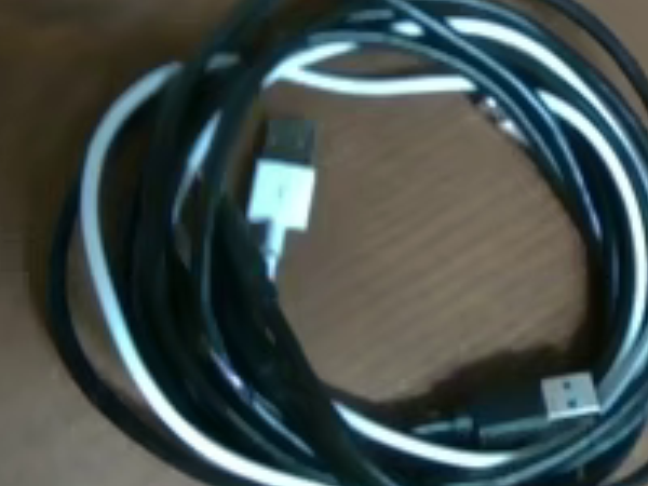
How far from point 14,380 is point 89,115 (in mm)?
62

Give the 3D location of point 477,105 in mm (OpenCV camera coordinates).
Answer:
(41, -36, 278)

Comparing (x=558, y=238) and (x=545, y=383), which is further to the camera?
(x=558, y=238)

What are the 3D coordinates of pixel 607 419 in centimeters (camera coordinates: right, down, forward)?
(6.7, 4.2, 24.3)

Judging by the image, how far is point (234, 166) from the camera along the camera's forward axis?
26.5 centimetres

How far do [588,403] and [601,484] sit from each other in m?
0.021

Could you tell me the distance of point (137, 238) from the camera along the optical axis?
0.241 meters

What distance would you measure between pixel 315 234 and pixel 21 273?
65 mm

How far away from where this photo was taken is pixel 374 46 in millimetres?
274

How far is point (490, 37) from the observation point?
25.9cm

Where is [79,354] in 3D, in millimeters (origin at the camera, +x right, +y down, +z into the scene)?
(-52, 25, 249)

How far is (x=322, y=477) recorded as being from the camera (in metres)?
0.234

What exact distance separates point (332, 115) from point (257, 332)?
6.4 centimetres

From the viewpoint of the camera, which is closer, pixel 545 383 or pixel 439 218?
pixel 545 383

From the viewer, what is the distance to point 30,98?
260 mm

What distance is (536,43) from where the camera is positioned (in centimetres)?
25.9

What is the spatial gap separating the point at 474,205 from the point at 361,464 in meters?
0.080

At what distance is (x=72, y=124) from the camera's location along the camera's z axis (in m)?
0.260

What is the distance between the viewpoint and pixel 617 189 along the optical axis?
0.258 metres

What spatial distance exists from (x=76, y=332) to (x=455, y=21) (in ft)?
0.369
